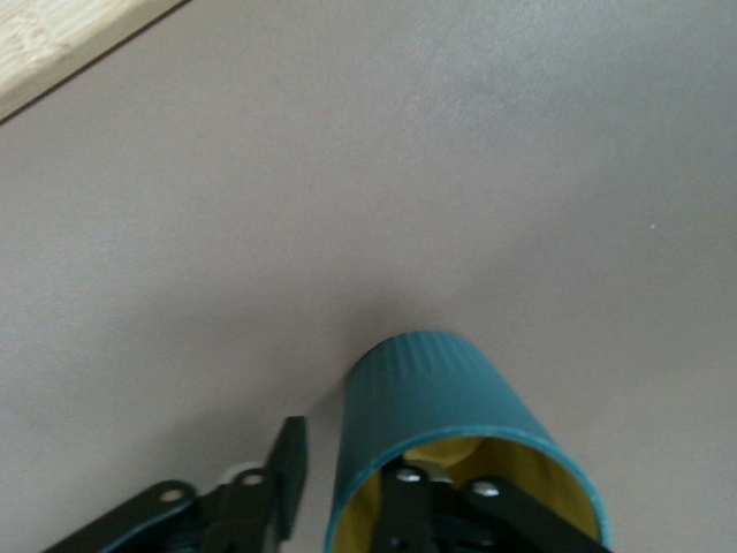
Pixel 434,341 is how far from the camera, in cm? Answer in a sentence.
Pixel 434,341 lies at roughly 19.4 cm from the camera.

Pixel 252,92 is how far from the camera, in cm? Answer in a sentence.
Pixel 252,92 lies at roughly 18.9 cm from the camera.

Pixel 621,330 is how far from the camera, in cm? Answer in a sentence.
Pixel 621,330 lies at roughly 20.8 cm from the camera.

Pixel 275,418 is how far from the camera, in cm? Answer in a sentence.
Pixel 275,418 lies at roughly 21.6 cm from the camera.

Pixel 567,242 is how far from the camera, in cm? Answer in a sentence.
Pixel 567,242 lies at roughly 20.1 cm from the camera.

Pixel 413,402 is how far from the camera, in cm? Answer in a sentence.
Pixel 413,402 lies at roughly 14.8 cm from the camera.

